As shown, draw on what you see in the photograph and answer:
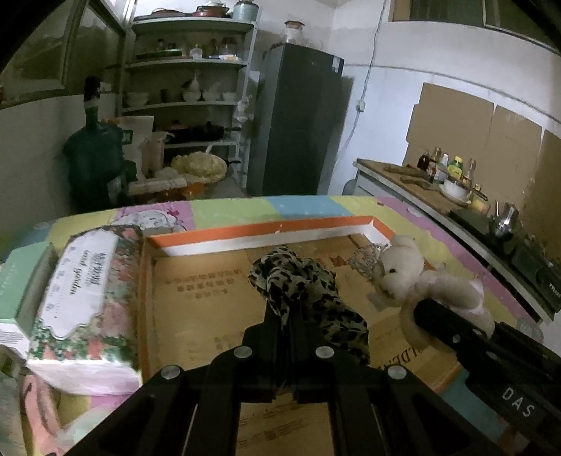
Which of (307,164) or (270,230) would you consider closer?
(270,230)

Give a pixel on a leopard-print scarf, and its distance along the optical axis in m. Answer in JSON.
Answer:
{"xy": [298, 285], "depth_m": 0.107}

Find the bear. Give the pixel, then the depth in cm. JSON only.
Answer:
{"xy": [404, 273], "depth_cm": 12.9}

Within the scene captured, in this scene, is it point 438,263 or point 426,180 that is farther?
point 426,180

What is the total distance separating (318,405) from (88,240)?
0.221 m

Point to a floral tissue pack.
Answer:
(86, 292)

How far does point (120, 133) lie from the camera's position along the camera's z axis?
0.679 m

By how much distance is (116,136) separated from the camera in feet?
2.175

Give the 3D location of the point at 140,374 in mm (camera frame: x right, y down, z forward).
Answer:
(-80, 81, 93)

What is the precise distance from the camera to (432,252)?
317 millimetres

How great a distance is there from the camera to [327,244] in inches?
11.36

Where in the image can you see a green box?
[14, 285]

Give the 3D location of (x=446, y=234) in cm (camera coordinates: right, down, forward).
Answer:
(34.3, 0.7, 39.0)

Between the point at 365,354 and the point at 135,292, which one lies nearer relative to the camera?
the point at 365,354

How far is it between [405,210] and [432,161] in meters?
1.063

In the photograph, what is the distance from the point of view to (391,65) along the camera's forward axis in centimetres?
132.4

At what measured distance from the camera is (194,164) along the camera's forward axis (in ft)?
3.576

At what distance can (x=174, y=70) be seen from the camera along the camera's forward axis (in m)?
1.455

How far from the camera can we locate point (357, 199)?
46.2 cm

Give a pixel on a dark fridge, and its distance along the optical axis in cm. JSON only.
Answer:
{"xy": [298, 125], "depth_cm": 178.0}

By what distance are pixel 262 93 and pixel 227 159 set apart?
66.5 cm

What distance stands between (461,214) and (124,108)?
6.966ft
